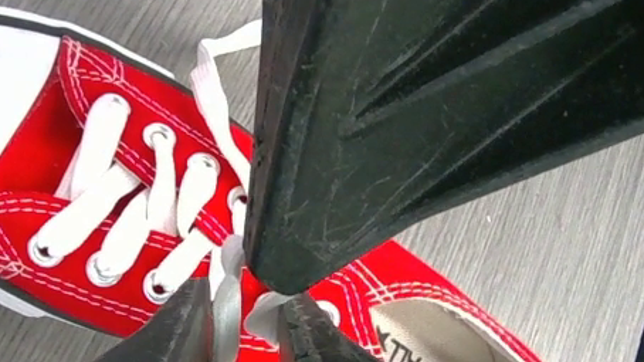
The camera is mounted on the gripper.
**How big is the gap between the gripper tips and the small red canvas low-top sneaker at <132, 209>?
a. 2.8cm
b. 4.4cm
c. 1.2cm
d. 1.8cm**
b. 4.4cm

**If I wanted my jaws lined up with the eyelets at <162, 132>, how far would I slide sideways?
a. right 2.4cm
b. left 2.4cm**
b. left 2.4cm

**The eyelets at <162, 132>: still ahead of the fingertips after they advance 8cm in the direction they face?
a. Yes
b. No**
b. No

